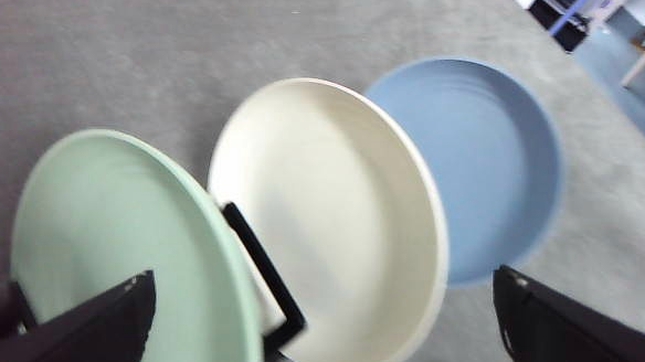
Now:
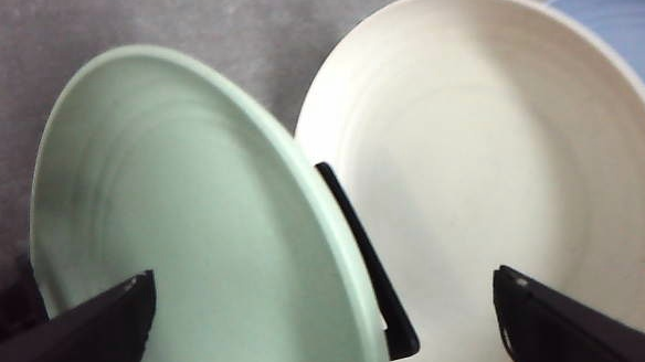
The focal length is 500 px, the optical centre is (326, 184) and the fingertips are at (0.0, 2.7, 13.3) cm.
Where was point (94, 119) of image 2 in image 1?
[63, 182]
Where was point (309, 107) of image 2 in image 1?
[218, 162]
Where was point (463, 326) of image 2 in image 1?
[340, 310]
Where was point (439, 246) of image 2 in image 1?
[317, 254]
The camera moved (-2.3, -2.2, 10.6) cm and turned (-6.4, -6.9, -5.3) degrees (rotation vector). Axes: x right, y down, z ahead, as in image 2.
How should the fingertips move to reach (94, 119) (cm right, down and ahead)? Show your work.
Same point in image 1: (63, 182)
Lens distortion: small
Without the rotation = (63, 182) rotated by (6.4, 6.9, 5.3) degrees = (137, 107)
Shift in x = 137 - 94 = 43 px
Pixels from centre = 137 - 326 = -189 px
Depth = (focal length · move right - pixels from centre · move ahead) / shift = (500 · (-2.3) - (-189) · 10.6) / 43 = (-1150 - (-2003.4)) / 43 = 853.4 / 43 = 19.8 cm
Right of the camera = (x - centre x) · depth / focal length = (94 - 326) · 19.8 / 500 = -9.2 cm
Down from the camera = (y - centre y) · depth / focal length = (119 - 184) · 19.8 / 500 = -2.6 cm
From the fingertips = (right, down, depth) - fingertips = (-9.2, -2.6, 19.8) - (0.0, 2.7, 13.3) = (-9.2, -5.3, 6.5) cm
Is that point where the fingertips would close? no
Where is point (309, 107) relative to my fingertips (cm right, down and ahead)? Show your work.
Same point in image 1: (218, 162)
Lens distortion: small
Without the rotation = (218, 162) rotated by (6.4, 6.9, 5.3) degrees = (284, 99)
Shift in x = 284 - 309 = -25 px
Pixels from centre = 284 - 326 = -42 px
Depth = (focal length · move right - pixels from centre · move ahead) / shift = (500 · (-2.3) - (-42) · 10.6) / (-25) = (-1150 - (-445.2)) / (-25) = -704.8 / (-25) = 28.2 cm
Right of the camera = (x - centre x) · depth / focal length = (309 - 326) · 28.2 / 500 = -1.0 cm
Down from the camera = (y - centre y) · depth / focal length = (107 - 184) · 28.2 / 500 = -4.3 cm
From the fingertips = (right, down, depth) - fingertips = (-1.0, -4.3, 28.2) - (0.0, 2.7, 13.3) = (-1.0, -7.0, 14.9) cm
Is that point where the fingertips would close? no
